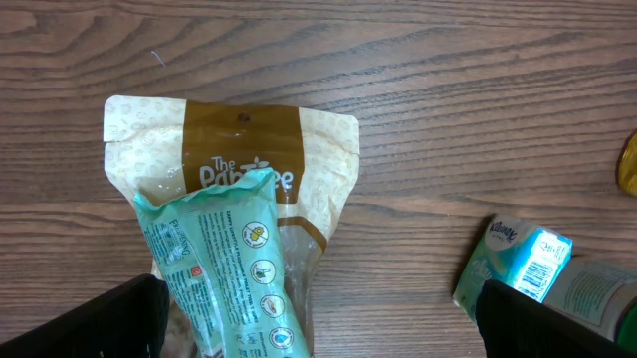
If image x increased to the left instead, would the x of the green packet @ (211, 232) minus the x of the barcode @ (538, 274) be positive or negative?
(A) positive (B) negative
(A)
Would a gripper moving from the green packet @ (211, 232) to the barcode @ (538, 274) need to go leftward in the frame?
(A) yes (B) no
(B)
